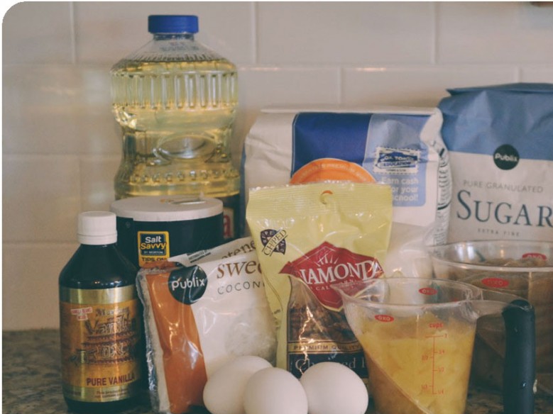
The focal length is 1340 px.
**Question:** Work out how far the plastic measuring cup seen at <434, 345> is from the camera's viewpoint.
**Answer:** approx. 96.4 centimeters

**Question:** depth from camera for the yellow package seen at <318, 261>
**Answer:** approx. 102.3 centimeters

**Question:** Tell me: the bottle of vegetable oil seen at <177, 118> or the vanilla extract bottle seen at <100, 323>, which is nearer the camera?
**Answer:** the vanilla extract bottle

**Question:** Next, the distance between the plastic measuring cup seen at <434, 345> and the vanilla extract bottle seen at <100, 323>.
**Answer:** approx. 24.4 centimeters

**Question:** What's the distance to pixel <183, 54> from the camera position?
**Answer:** approx. 114.6 centimeters

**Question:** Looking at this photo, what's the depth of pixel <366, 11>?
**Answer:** approx. 116.6 centimeters

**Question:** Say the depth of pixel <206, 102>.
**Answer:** approx. 116.1 centimeters

